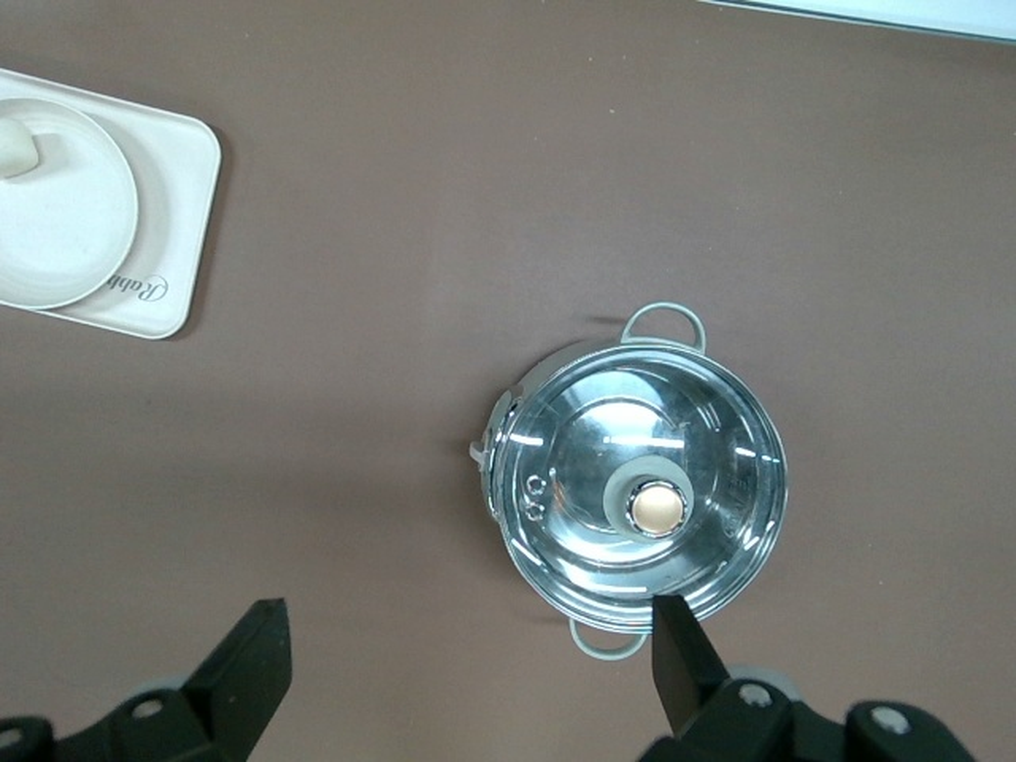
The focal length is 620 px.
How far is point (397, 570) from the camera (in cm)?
63.8
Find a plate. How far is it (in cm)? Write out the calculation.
Pixel: (65, 232)
Edge pixels: (69, 108), (69, 304)
Span in the image = 304 − 108 = 196 px
Actual span ≈ 18.8 cm
Distance from the camera = focal length × actual span / span in the image = 620 × 18.8 / 196 = 59.5 cm
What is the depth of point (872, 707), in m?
0.10
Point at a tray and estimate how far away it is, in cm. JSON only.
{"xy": [167, 238], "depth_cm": 60.4}
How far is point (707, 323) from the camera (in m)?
0.63
